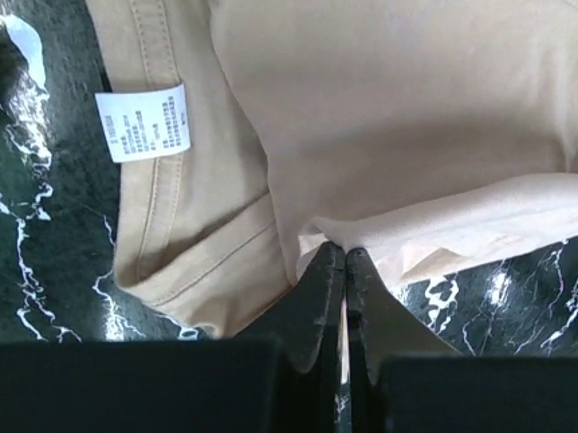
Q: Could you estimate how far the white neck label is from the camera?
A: 19.9 cm
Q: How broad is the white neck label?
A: 3.0 cm
